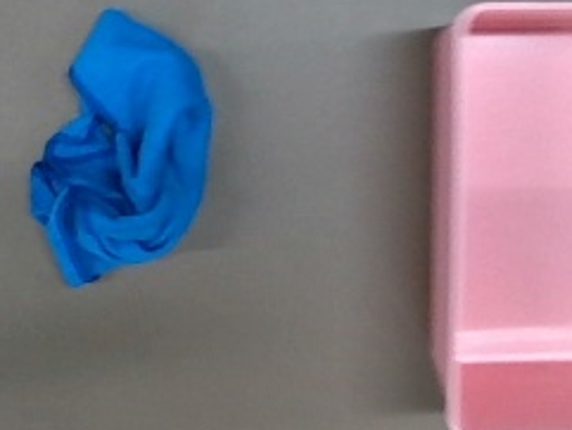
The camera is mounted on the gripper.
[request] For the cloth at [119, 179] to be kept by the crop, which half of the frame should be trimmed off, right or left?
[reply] right
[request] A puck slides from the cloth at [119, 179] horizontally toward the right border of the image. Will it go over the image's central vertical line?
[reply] yes
